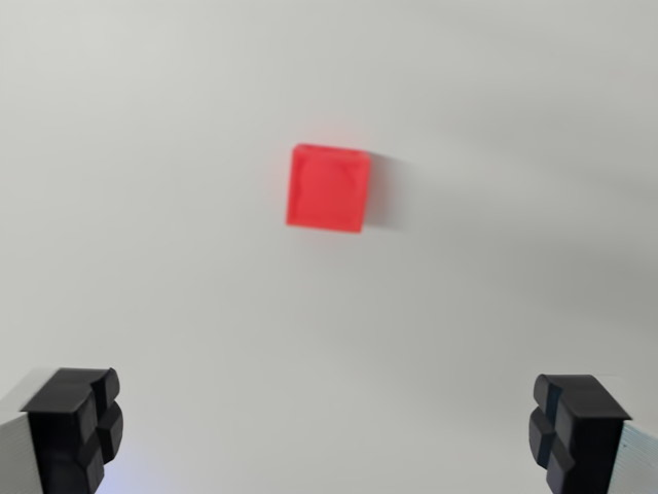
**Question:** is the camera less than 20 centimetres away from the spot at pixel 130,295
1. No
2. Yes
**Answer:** 1. No

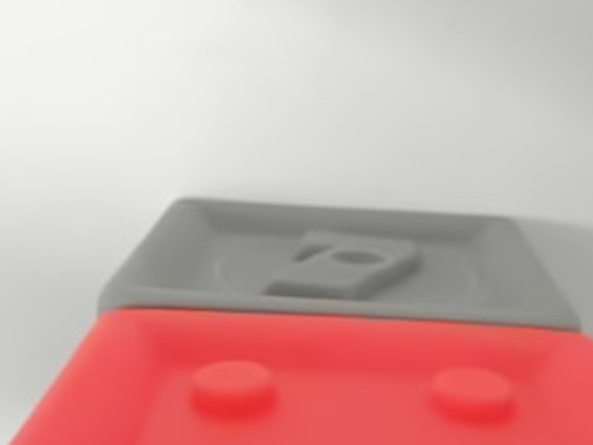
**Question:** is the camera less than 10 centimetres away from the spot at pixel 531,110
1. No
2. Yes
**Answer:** 1. No

